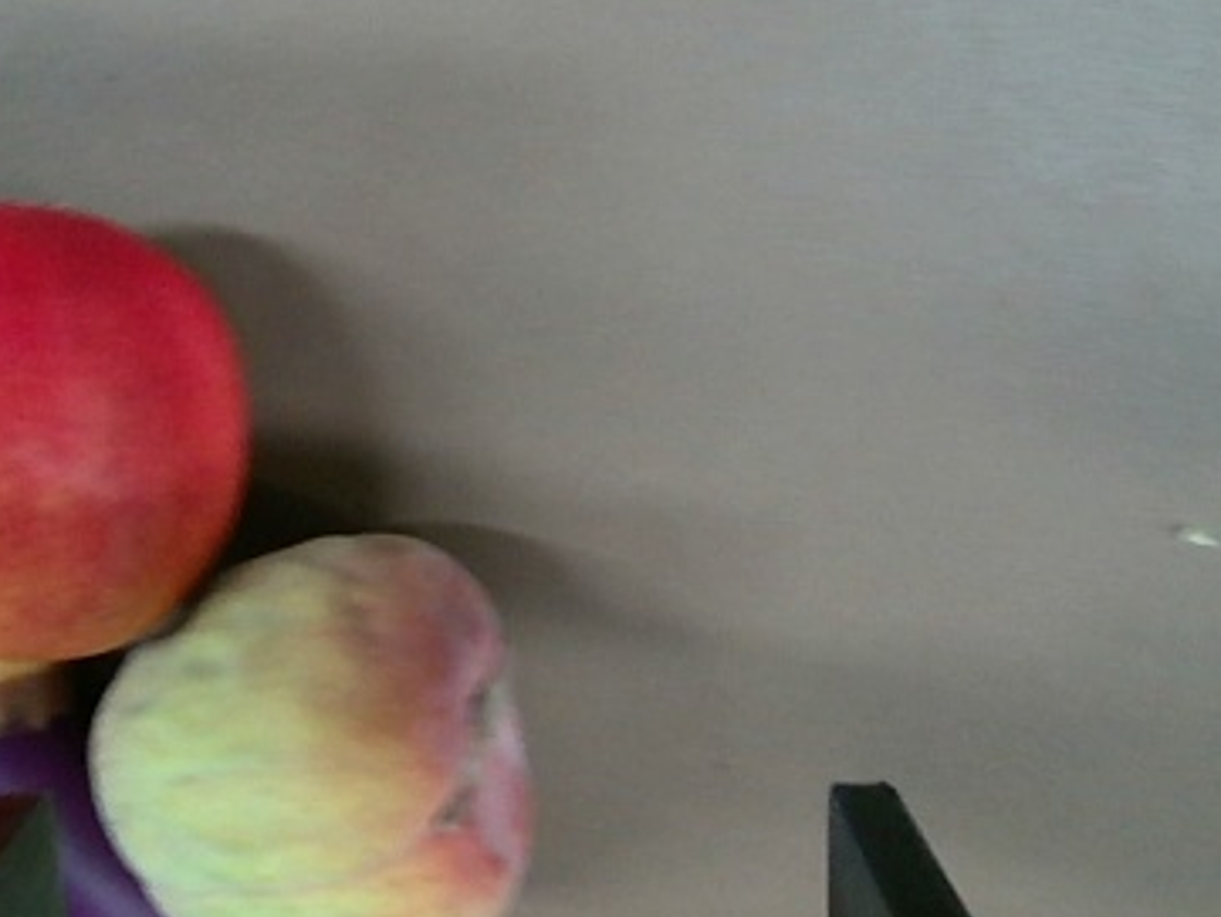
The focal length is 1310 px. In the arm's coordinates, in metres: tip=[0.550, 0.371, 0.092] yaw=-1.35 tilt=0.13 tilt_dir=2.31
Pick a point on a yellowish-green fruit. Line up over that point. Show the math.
Yellowish-green fruit: pixel (316, 756)
Spot straight below the gripper: (506, 627)
Offset right in the image ≈ -0.025 m
Offset up in the image ≈ -0.008 m
Image right, in the arm's axes = (cos(yaw), sin(yaw)) = (cos(-1.35), sin(-1.35)) = (0.219, -0.976)
Image up, in the arm's axes = (-sin(yaw), cos(yaw)) = (0.976, 0.219)
Move = offset right × image right + offset up × image up = -0.025 × (0.219, -0.976) + (-0.008) × (0.976, 0.219) = (-0.013, 0.023) m
Goal = tip + move = (0.550, 0.371) + (-0.013, 0.023) = (0.537, 0.394) m
Distance to move = √((-0.013)² + 0.023²) = 0.026 m
Already lined up (within 0.02 m)? 0.026 ≥ 0.02, so no
